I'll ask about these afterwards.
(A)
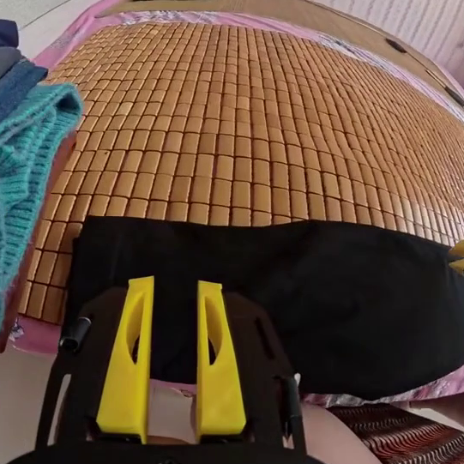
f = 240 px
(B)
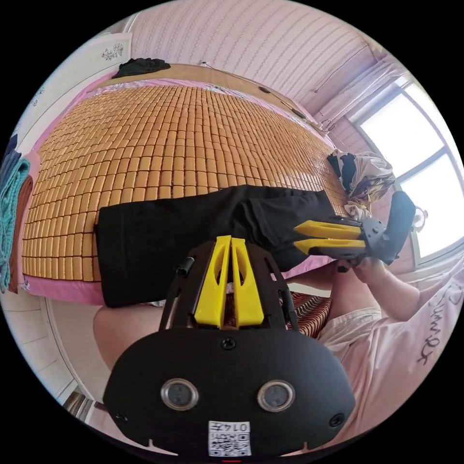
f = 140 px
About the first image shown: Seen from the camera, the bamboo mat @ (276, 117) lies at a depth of 355 mm.
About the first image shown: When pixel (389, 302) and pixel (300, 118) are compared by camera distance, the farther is pixel (300, 118).
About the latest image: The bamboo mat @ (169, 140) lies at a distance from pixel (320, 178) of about 558 mm.
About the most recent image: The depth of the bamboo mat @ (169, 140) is 245 mm.
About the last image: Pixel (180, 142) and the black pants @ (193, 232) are 224 mm apart.
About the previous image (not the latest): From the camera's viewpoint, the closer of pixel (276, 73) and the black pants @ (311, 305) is the black pants @ (311, 305).
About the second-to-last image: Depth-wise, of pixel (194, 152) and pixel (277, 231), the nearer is pixel (277, 231).
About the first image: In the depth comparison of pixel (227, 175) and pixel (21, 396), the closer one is pixel (227, 175).
